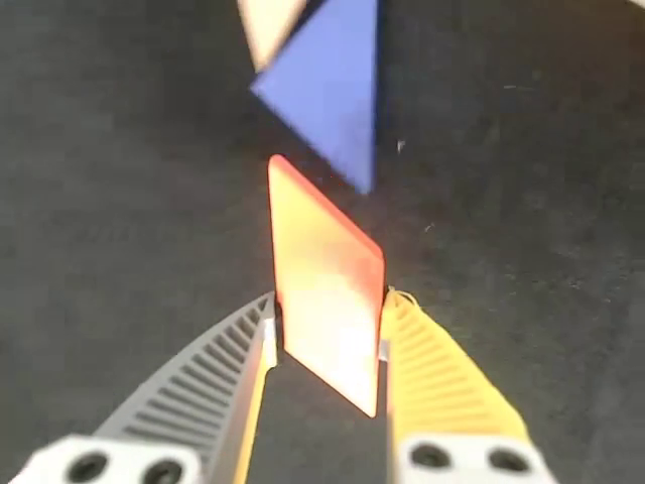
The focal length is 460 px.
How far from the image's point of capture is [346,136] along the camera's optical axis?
13.1 cm

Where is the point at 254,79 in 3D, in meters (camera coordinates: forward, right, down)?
(0.131, -0.016, -0.045)

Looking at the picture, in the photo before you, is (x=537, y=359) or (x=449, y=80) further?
(x=537, y=359)

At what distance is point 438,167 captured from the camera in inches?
5.65

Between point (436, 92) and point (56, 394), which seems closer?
point (436, 92)

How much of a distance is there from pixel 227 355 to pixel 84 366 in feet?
0.35

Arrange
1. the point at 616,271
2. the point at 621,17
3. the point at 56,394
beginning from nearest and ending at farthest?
1. the point at 621,17
2. the point at 616,271
3. the point at 56,394

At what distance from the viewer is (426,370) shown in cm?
9.8

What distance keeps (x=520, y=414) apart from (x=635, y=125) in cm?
12.2

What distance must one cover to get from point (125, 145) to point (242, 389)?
0.280 ft

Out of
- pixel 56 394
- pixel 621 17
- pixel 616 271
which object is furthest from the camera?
pixel 56 394

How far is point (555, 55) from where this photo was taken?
12.9 cm

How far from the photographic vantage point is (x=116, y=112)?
135 millimetres

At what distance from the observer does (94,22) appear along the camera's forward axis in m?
0.12

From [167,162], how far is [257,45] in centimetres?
4.5

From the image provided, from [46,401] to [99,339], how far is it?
0.04 meters

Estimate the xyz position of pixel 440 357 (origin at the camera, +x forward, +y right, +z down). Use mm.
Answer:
(102, 29, 27)

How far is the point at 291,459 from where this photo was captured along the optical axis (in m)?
0.20

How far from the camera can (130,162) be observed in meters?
0.14

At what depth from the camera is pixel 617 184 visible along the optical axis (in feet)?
0.48

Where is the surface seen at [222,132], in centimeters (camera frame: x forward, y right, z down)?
(13.8, -2.7, -3.1)

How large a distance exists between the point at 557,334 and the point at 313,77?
0.13 m

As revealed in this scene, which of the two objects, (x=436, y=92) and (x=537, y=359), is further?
(x=537, y=359)
